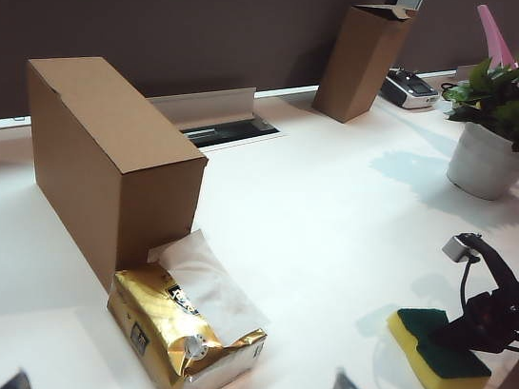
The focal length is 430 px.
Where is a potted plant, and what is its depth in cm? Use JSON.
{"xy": [484, 166], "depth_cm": 84.1}
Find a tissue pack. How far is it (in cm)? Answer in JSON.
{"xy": [188, 361], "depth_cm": 37.1}
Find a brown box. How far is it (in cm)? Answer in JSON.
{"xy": [117, 171], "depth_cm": 37.1}
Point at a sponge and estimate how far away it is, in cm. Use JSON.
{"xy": [446, 371], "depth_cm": 46.5}
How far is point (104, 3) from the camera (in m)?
0.646
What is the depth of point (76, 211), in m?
0.488
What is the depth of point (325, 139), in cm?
94.1
